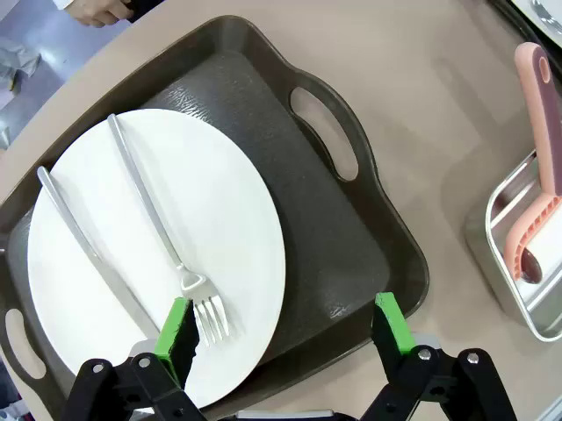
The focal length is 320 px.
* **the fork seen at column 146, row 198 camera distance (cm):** 23.8
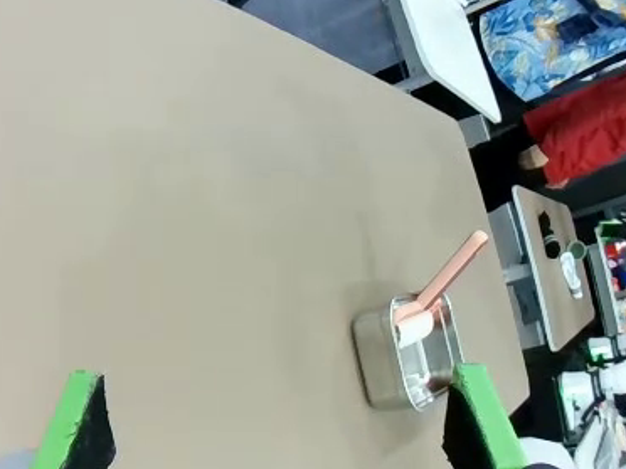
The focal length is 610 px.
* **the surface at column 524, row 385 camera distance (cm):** 115.9
